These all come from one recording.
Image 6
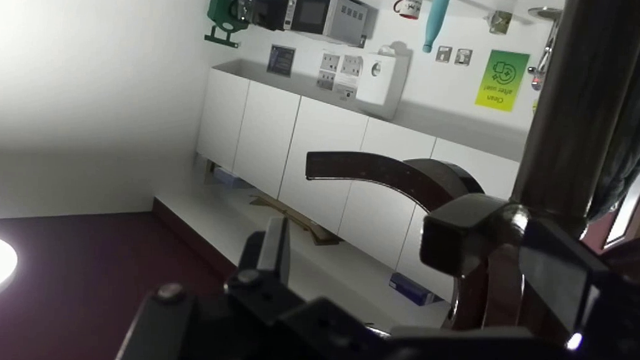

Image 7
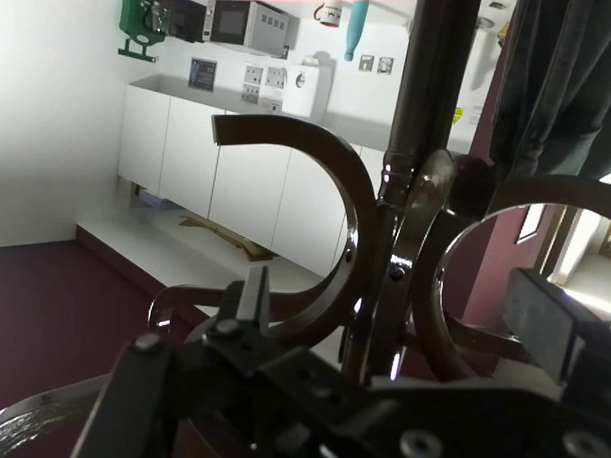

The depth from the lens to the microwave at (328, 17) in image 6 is two hundred fifty centimetres.
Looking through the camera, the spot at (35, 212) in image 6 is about three hundred nine centimetres away.
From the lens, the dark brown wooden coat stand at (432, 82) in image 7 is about twenty-eight centimetres away.
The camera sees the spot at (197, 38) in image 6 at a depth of three hundred forty centimetres.
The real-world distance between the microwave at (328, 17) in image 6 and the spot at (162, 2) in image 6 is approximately one hundred forty-one centimetres.
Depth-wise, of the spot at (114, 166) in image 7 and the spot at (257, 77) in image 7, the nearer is the spot at (257, 77) in image 7.
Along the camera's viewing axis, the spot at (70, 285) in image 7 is two hundred seventy-nine centimetres out.
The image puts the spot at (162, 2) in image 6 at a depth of three hundred fifteen centimetres.
